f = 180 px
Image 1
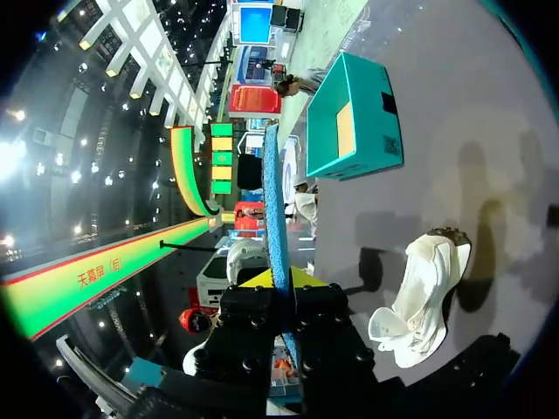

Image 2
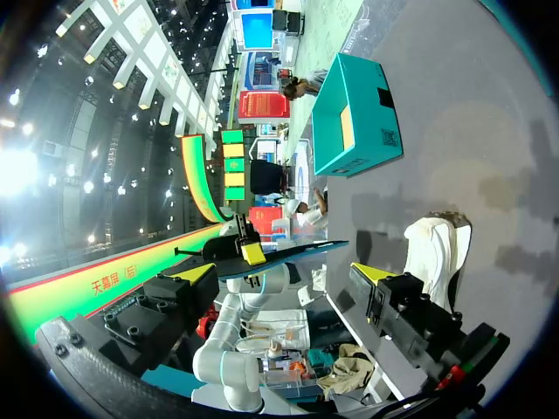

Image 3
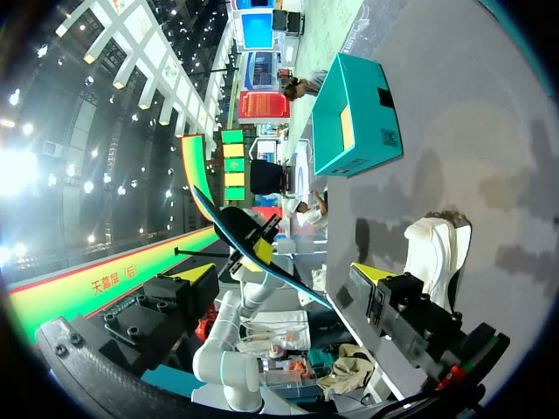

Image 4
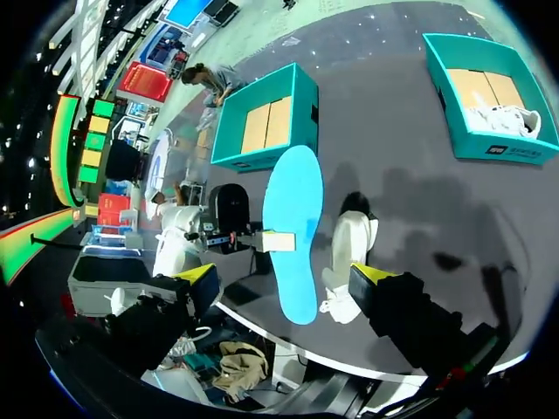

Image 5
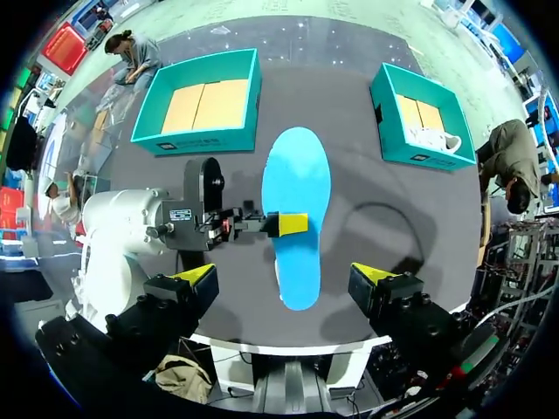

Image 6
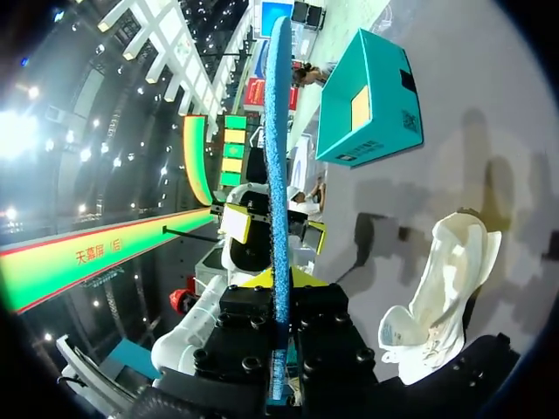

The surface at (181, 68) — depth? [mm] 4783
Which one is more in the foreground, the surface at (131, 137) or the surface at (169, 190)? surface at (131, 137)
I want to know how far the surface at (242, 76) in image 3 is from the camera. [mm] 6549
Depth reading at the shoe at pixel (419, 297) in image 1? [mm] 193
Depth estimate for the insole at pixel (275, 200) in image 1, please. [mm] 97
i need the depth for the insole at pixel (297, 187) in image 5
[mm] 228
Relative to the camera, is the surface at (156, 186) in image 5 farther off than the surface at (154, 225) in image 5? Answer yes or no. yes
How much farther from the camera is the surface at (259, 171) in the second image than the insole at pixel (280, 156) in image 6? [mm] 6519
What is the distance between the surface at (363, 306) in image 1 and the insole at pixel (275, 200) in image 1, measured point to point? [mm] 562
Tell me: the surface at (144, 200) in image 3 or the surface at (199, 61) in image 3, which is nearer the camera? surface at (144, 200) in image 3
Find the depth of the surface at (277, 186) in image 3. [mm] 6801
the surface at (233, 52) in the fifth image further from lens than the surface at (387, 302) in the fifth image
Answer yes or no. yes
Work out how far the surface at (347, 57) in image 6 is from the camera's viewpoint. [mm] 408
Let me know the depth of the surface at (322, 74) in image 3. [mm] 1651
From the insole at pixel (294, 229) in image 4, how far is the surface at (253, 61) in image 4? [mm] 2975
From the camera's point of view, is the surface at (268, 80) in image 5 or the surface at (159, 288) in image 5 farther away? surface at (268, 80) in image 5
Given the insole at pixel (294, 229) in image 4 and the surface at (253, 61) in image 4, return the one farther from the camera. surface at (253, 61) in image 4
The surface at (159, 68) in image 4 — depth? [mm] 4478
